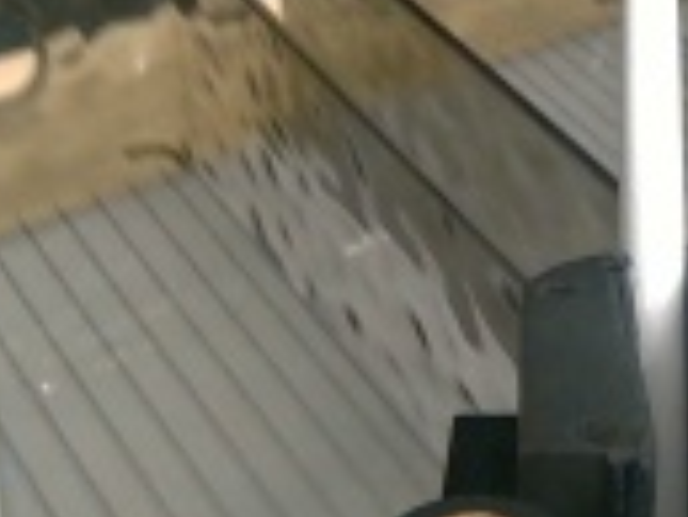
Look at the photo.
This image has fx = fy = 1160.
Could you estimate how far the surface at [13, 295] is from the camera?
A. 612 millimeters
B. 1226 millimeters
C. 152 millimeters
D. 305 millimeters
D. 305 millimeters
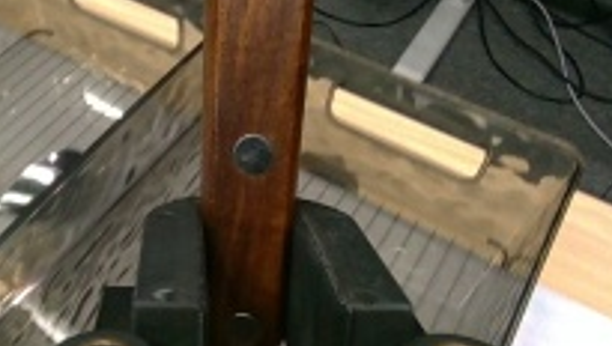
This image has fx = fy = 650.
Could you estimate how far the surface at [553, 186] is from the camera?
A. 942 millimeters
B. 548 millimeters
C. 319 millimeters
C. 319 millimeters
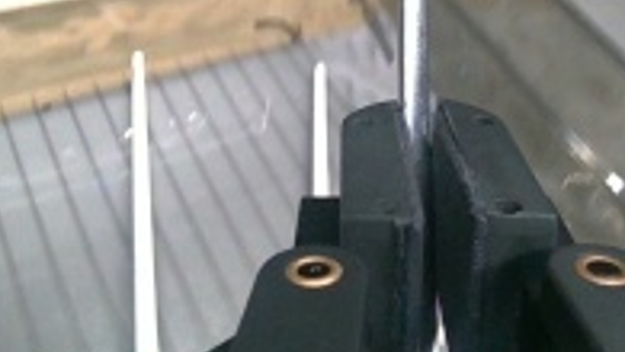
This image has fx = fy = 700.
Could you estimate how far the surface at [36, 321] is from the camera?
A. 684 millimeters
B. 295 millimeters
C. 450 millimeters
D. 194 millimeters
D. 194 millimeters
